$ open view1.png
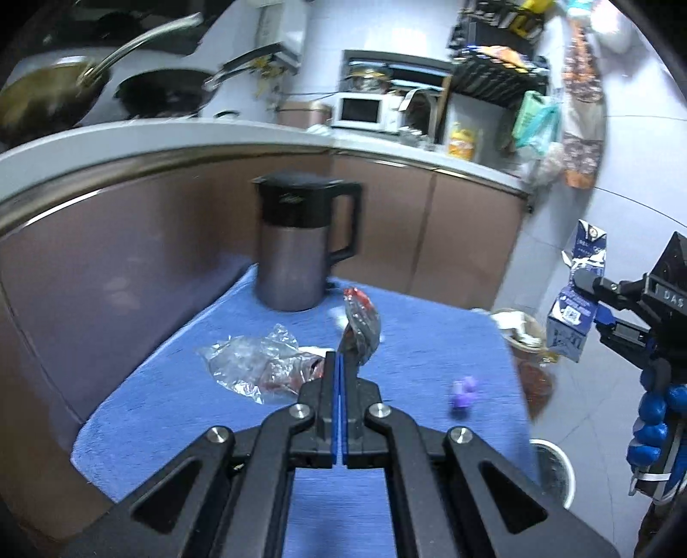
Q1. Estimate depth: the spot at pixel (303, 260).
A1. About 46.5cm from the camera.

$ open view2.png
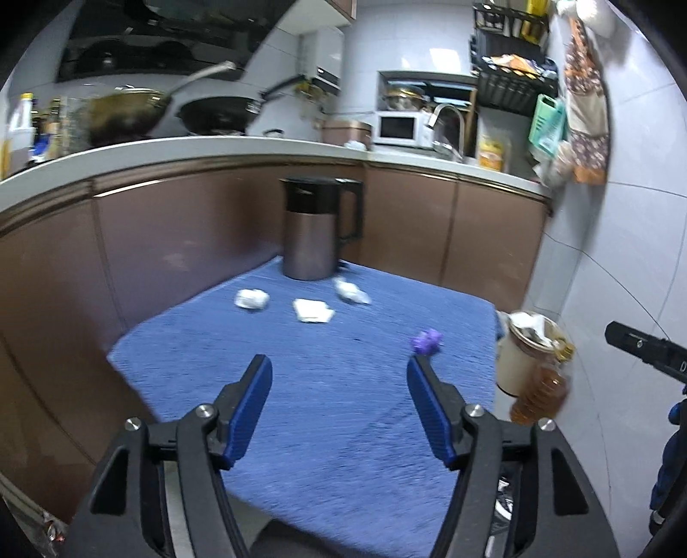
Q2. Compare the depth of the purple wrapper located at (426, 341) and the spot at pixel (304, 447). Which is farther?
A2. I think the purple wrapper located at (426, 341).

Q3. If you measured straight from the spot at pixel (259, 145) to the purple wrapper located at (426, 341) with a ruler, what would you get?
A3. ~58.4cm

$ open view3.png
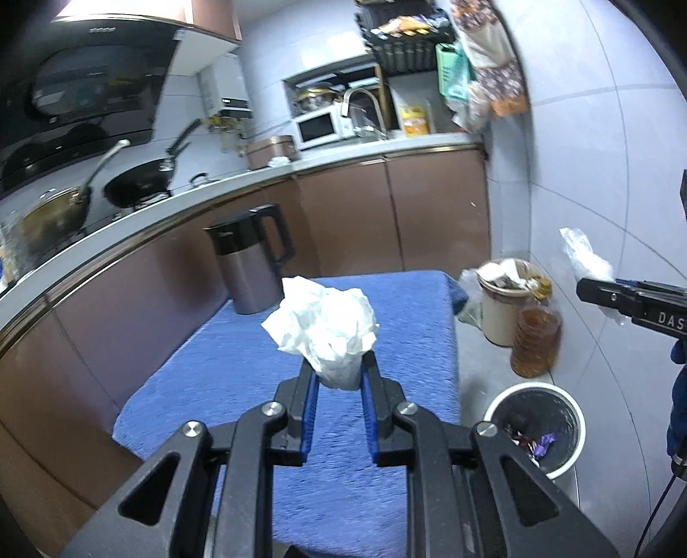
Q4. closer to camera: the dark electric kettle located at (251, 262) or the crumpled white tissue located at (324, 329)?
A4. It's the crumpled white tissue.

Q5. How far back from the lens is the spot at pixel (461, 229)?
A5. Its depth is about 112.3cm.

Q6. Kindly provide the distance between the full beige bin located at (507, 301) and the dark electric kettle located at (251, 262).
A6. Straight line: 81.2cm.

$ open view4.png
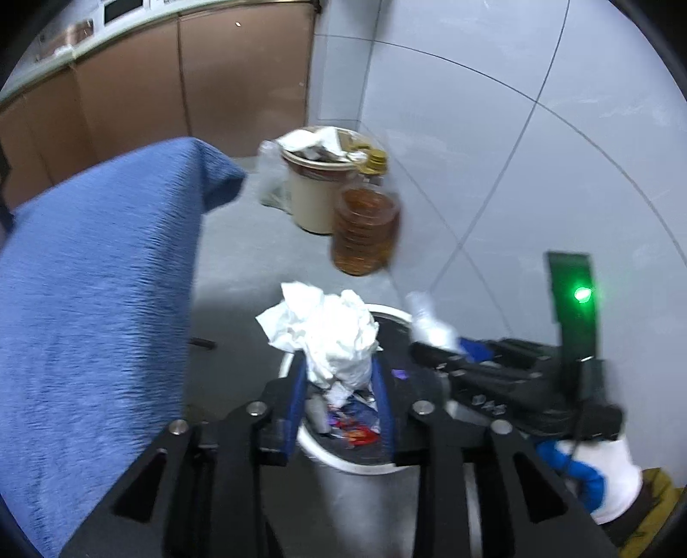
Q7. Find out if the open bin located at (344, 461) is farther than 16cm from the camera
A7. yep

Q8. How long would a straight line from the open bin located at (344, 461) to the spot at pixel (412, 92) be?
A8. Close to 69.2cm.

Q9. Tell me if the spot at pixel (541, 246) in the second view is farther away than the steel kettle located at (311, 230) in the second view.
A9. yep

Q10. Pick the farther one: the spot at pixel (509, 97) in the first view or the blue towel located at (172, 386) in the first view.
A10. The more distant is the spot at pixel (509, 97) in the first view.

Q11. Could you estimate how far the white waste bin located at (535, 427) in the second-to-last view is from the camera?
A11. Close to 45.6cm.

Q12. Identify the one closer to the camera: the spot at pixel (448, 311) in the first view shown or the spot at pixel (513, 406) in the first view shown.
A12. The spot at pixel (513, 406) in the first view shown, I think.

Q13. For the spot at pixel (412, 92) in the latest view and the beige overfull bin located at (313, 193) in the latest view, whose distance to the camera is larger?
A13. The beige overfull bin located at (313, 193) in the latest view is further away.

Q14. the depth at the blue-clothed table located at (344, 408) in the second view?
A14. 30.8cm, roughly.

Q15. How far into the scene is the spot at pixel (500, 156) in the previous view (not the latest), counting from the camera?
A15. Close to 76.7cm.

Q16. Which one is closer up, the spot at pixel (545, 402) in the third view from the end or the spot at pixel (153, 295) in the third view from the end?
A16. Pretty sure it's the spot at pixel (153, 295) in the third view from the end.

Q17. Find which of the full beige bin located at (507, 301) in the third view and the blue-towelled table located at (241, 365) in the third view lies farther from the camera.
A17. My answer is the full beige bin.

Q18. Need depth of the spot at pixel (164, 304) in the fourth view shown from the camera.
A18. Somewhere near 16.8cm.

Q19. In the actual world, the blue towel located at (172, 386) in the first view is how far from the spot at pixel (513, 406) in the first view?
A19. About 51.5cm apart.

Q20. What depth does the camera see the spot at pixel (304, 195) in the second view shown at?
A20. Around 55.6cm.

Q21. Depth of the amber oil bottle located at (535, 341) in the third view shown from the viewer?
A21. 66.3cm.

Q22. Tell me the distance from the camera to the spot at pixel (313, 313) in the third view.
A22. 12.7cm or so.

